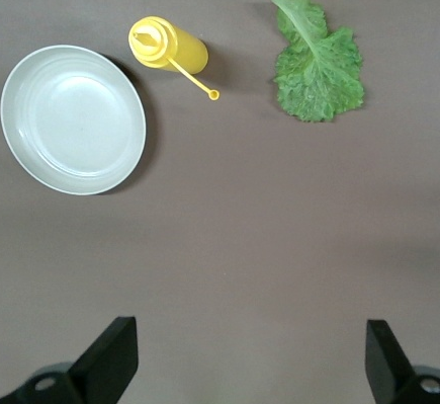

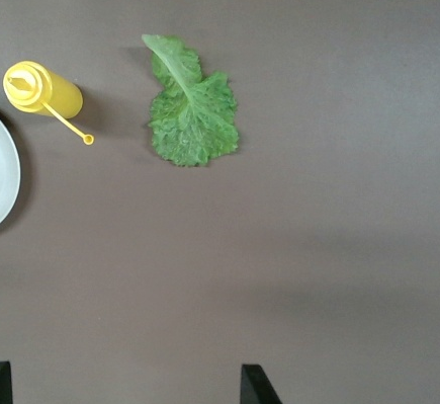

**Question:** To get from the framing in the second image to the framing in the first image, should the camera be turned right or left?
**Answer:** left

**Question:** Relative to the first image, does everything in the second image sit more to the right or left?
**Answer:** left

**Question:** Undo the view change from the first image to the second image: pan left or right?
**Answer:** left

